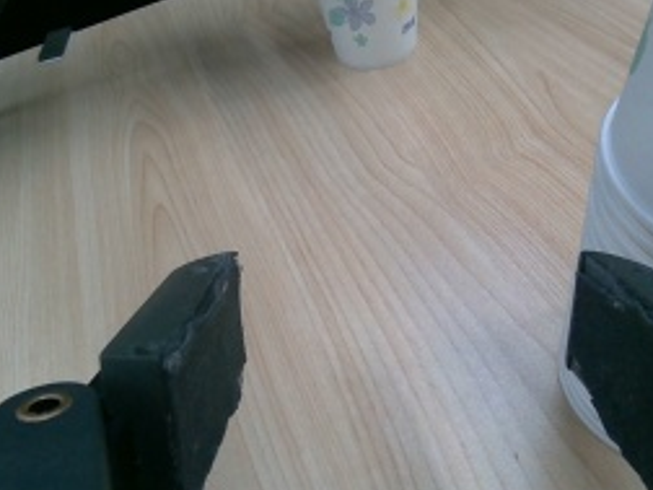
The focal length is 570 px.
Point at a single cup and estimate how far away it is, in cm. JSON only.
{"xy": [371, 1], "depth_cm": 31.5}
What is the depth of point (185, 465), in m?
0.070
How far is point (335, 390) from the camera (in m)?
0.215
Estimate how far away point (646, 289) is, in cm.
8.3
